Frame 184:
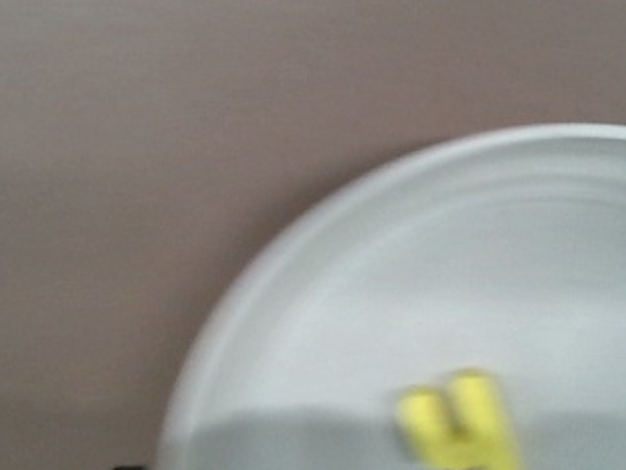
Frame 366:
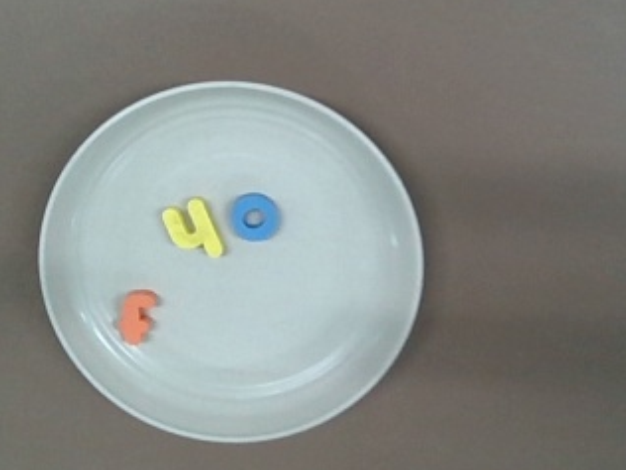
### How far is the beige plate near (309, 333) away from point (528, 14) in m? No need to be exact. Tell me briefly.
distance from the beige plate near (309, 333) to point (528, 14) is roughly 0.21 m

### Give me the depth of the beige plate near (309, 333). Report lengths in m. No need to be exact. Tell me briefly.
From the viewpoint of this photo, the beige plate near (309, 333) is 0.43 m away.

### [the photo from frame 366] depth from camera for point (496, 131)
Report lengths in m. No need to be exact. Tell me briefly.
Looking through the camera, point (496, 131) is about 0.41 m away.

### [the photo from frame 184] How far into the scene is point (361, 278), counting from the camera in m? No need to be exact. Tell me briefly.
Seen from the camera, point (361, 278) lies at a depth of 0.20 m.

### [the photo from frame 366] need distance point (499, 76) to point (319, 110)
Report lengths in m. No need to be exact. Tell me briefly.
Point (499, 76) and point (319, 110) are 0.10 m apart.

